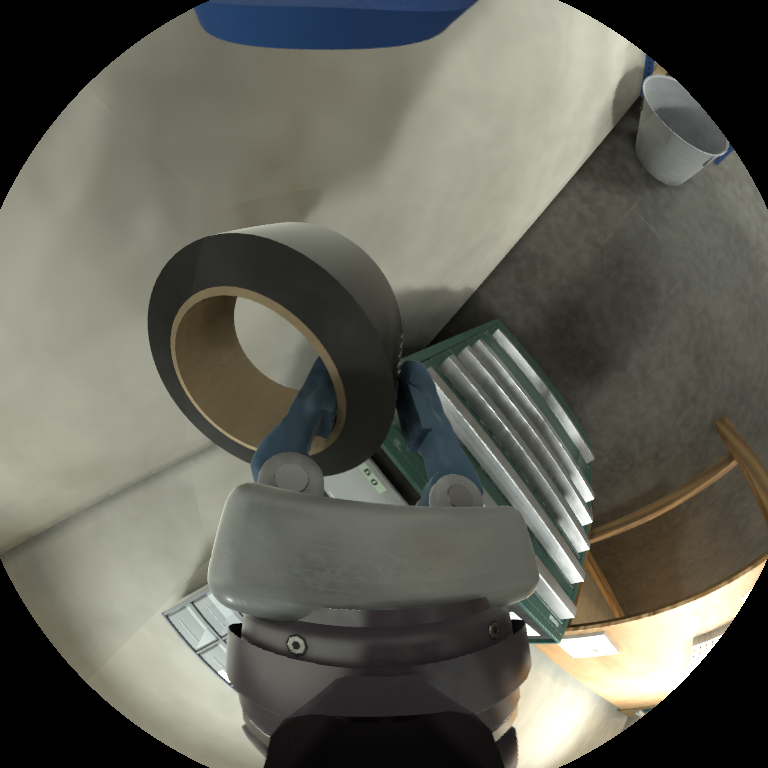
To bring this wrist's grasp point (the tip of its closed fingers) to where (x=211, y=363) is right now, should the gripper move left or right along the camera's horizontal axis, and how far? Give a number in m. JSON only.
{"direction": "left", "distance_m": 0.084}

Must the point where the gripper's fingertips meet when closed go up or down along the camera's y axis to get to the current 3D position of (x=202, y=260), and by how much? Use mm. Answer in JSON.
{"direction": "up", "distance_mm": 32}

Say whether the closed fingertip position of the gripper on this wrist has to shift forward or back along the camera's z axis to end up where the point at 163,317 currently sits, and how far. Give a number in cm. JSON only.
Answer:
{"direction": "back", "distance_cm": 5.2}

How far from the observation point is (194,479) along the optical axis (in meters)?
0.517

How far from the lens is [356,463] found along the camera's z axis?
0.106 meters

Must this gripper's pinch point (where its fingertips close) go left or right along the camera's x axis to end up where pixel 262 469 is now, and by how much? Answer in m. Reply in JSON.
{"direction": "left", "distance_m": 0.027}

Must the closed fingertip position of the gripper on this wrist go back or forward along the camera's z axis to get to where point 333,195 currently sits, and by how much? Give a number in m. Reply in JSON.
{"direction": "forward", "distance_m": 0.149}

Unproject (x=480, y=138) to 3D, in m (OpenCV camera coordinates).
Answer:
(0.176, -0.448, 0.284)

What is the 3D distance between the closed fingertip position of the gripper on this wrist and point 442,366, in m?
0.398

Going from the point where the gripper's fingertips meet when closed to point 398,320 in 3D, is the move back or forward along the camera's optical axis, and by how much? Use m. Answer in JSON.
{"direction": "back", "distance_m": 0.018}

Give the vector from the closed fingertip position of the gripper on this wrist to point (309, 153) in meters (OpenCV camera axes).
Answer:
(-0.079, -0.255, 0.072)

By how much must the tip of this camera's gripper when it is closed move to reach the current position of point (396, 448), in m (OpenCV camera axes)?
(0.022, 0.095, 0.219)

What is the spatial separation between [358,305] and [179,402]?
108 millimetres

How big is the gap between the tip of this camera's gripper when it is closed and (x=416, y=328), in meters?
0.908

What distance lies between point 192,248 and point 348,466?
0.105m

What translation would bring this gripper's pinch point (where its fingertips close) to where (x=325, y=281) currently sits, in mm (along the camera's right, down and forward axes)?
(-10, -21, -62)

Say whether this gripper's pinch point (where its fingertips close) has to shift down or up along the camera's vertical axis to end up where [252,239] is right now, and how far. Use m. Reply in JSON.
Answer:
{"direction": "up", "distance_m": 0.033}

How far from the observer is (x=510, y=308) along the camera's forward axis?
101.0 centimetres

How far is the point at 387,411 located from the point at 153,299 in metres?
0.102

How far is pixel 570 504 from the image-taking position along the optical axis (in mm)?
471
